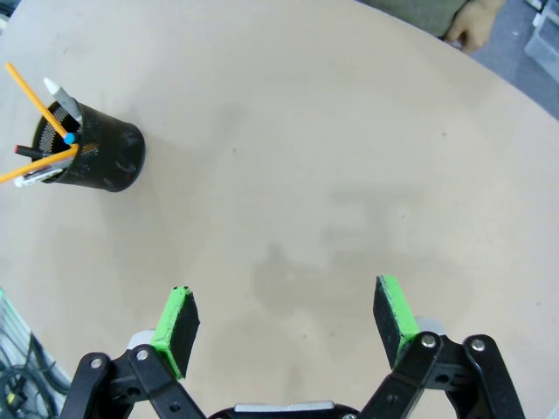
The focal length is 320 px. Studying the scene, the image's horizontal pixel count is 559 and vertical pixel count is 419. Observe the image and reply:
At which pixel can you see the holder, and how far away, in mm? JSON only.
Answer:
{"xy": [109, 161], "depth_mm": 271}

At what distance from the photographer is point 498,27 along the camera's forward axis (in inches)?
38.26

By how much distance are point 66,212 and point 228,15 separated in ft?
1.019

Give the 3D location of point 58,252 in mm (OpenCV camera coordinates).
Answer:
(-291, 48, 343)

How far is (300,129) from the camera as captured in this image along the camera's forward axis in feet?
0.936

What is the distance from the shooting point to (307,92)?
28.5 centimetres

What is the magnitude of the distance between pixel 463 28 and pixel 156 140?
1.578 feet

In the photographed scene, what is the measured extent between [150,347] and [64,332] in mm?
374

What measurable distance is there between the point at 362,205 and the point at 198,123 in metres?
0.180

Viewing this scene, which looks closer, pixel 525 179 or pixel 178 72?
pixel 525 179

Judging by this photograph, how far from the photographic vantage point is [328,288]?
0.277m

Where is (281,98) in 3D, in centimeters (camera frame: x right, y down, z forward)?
(0.1, -11.3, 28.9)

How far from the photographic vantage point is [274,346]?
11.23 inches

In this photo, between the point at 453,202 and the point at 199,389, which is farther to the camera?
the point at 199,389

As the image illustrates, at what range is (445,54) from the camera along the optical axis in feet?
0.847

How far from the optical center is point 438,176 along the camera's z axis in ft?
0.852

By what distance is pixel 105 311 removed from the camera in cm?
32.5

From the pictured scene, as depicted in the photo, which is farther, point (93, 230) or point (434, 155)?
point (93, 230)
